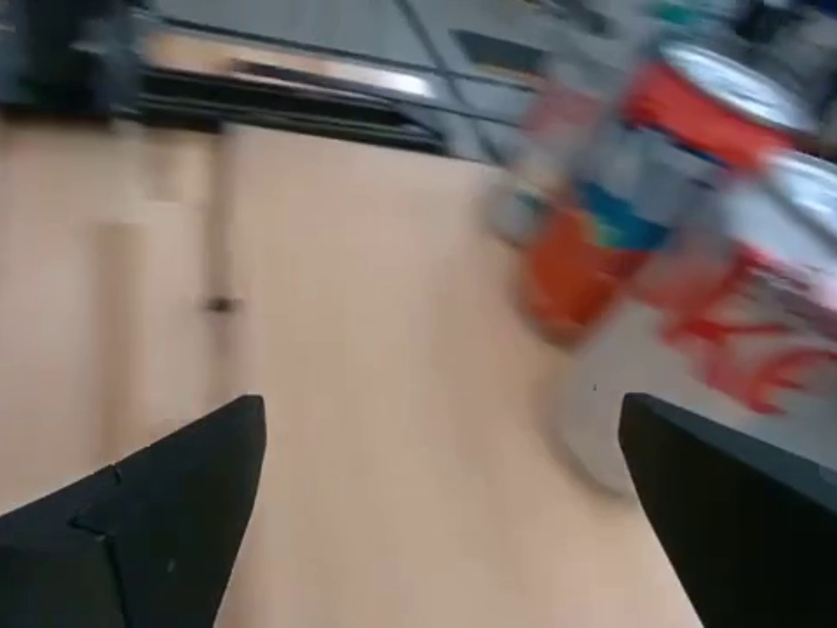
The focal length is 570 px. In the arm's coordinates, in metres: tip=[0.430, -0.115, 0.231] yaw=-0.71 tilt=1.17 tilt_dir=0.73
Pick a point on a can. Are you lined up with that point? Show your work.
Can: at (708, 114)
Spot straight below the gripper: (342, 585)
Gap right in the picture ~ 0.089 m
Gap up in the picture ~ 0.119 m
Picture right, in the arm's axes = (cos(yaw), sin(yaw)) = (cos(-0.71), sin(-0.71)) = (0.758, -0.652)
Picture up, in the arm's axes = (-sin(yaw), cos(yaw)) = (0.652, 0.758)
Move = gap right * picture right + gap up * picture up = 0.089 * (0.758, -0.652) + 0.119 * (0.652, 0.758) = (0.145, 0.032) m
New position = tip + move = (0.430, -0.115) + (0.145, 0.032) = (0.575, -0.083) m
Length of the move = sqrt(0.145**2 + 0.032**2) = 0.148 m
Lined up (within 0.02 m)? 0.148 >= 0.02, so no
